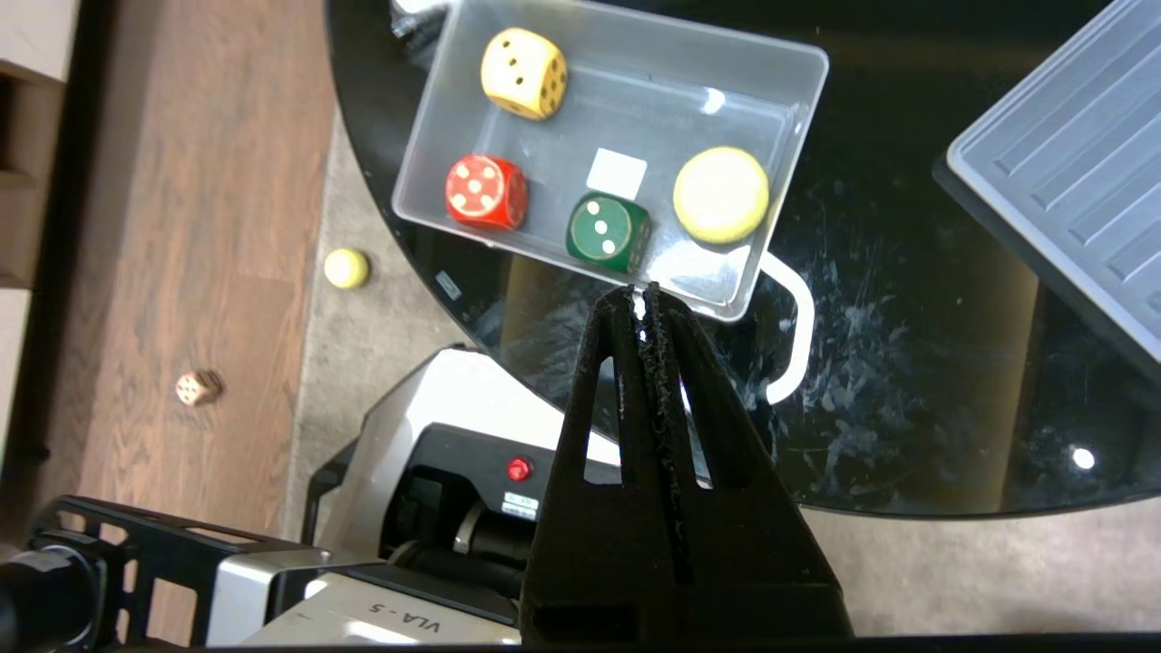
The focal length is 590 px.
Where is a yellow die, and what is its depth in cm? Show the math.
Pixel: (525, 72)
Edge pixels: (482, 56), (565, 90)
Apparent size = sqrt((565 - 482)^2 + (90 - 56)^2) = 90 px
Real size ≈ 6.7 cm
Depth = focal length * real size / apparent size = 590 * 6.7 / 90 = 43.9 cm
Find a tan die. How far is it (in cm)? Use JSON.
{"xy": [199, 388], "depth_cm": 104.2}
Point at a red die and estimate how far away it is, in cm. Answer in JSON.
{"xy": [484, 190], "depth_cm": 43.1}
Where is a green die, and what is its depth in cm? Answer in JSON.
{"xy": [608, 230], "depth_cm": 40.9}
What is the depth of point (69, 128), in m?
1.14
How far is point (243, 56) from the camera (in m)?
1.06
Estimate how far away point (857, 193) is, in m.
0.42
